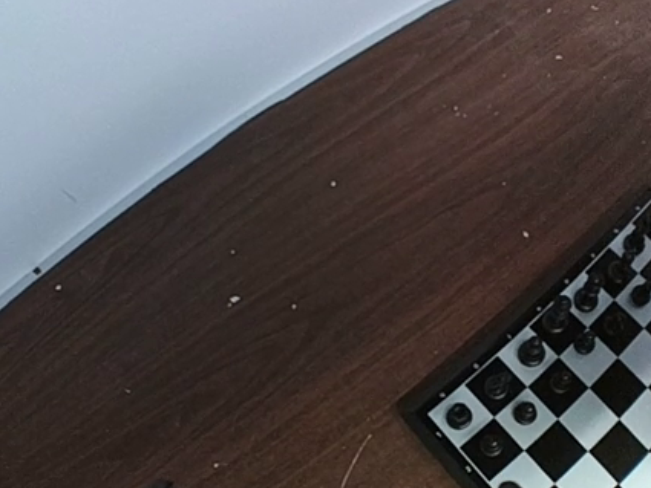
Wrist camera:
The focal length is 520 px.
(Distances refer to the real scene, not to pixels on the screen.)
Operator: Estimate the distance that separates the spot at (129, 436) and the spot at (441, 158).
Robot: ~373 mm
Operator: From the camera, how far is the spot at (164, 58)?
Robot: ~468 mm
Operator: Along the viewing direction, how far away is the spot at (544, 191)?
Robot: ~418 mm
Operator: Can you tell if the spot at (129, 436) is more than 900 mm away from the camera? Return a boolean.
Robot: False
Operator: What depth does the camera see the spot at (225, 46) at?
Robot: ~498 mm
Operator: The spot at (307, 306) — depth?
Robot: ~422 mm
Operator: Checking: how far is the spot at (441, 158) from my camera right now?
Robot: ~462 mm
